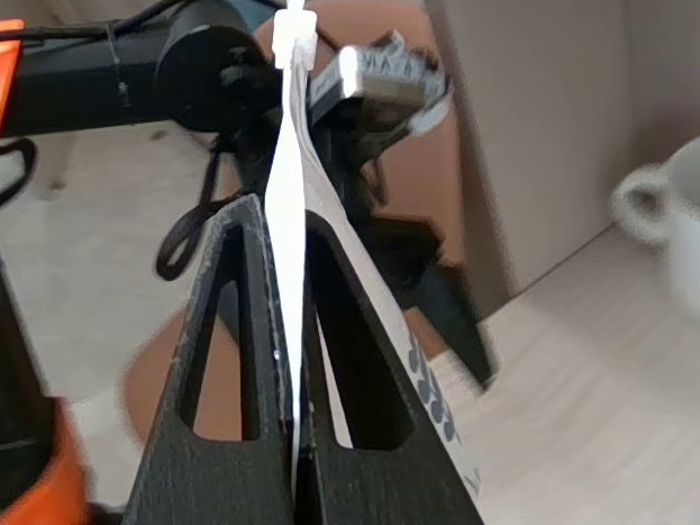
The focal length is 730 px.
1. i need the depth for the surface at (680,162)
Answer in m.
0.496
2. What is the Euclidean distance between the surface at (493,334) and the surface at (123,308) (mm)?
1312
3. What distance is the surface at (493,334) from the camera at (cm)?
55.5
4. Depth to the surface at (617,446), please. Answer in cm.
47.9
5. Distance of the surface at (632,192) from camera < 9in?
nope
